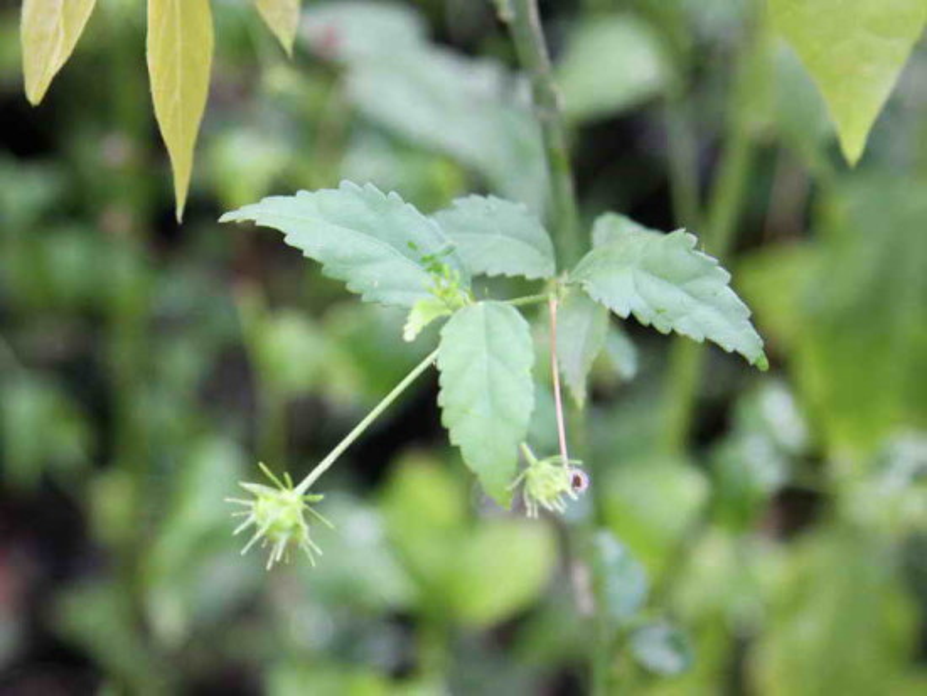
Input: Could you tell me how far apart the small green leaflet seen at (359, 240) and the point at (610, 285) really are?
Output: About 4.0 centimetres.
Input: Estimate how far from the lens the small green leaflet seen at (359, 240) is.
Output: About 30.4 centimetres.
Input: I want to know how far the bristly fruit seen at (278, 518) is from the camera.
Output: About 29.1 centimetres.
